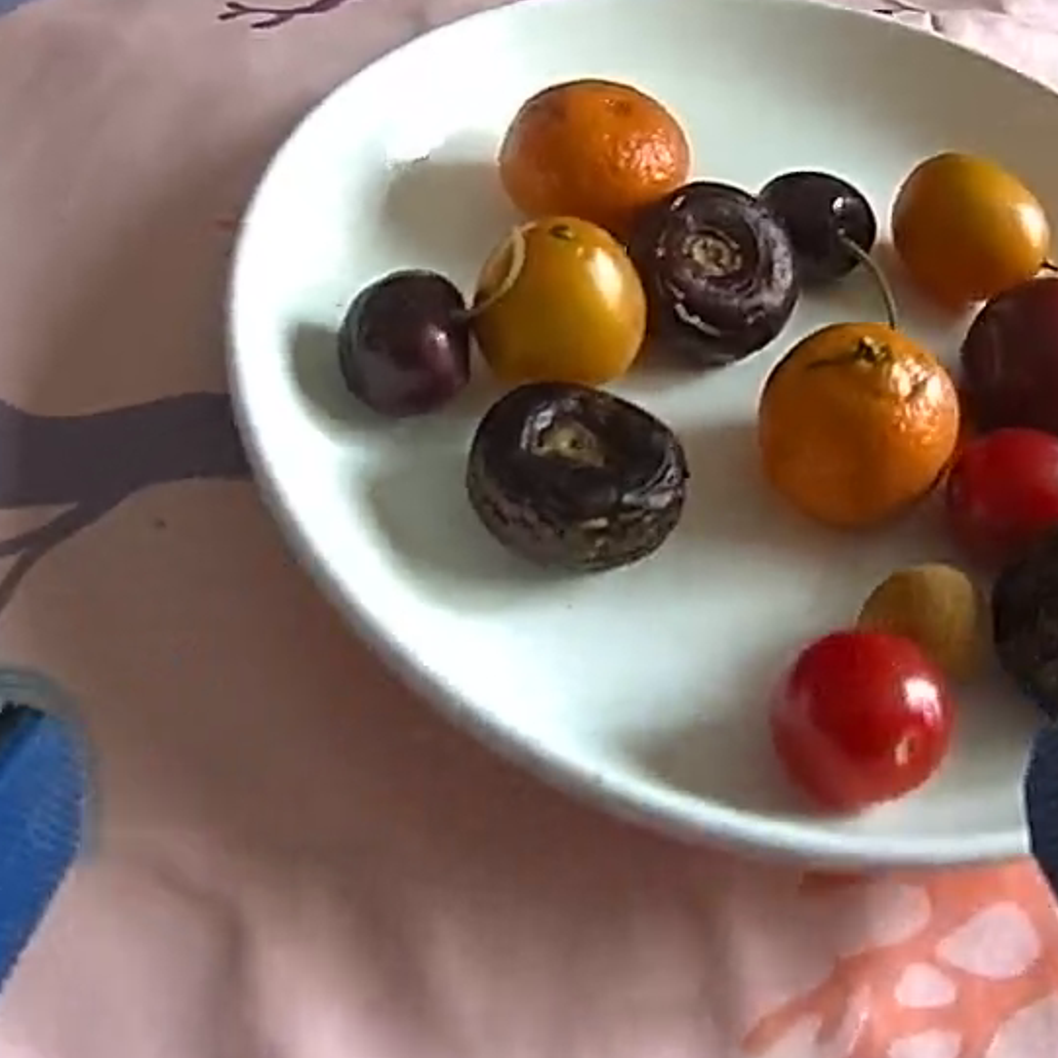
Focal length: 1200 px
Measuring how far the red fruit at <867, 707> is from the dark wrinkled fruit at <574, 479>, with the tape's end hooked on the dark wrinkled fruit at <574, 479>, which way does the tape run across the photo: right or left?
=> right
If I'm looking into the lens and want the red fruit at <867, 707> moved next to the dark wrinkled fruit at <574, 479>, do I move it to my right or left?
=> right
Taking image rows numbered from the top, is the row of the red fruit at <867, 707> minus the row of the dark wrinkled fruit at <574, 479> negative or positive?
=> positive
